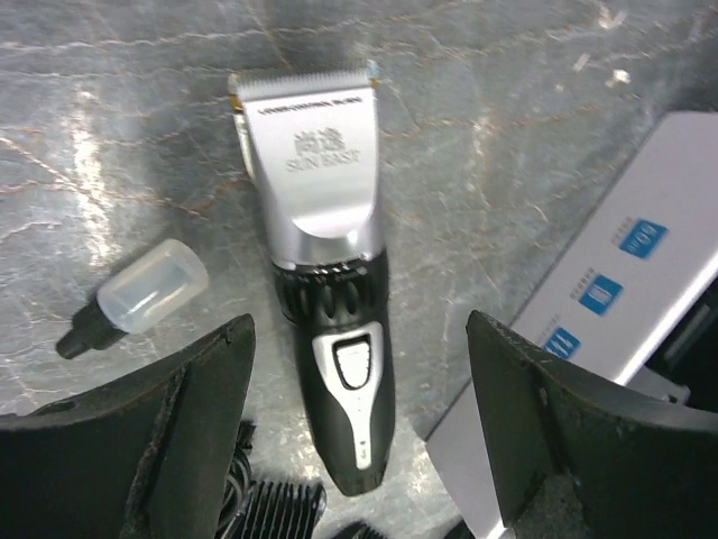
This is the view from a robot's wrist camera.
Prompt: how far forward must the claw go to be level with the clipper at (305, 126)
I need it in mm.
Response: Approximately 32 millimetres.

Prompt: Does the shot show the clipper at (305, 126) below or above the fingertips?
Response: Above.

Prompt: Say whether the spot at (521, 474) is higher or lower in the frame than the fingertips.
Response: Lower.

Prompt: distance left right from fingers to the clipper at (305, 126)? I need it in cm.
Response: 1.6 centimetres left.

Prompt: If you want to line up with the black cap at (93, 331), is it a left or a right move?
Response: Left.

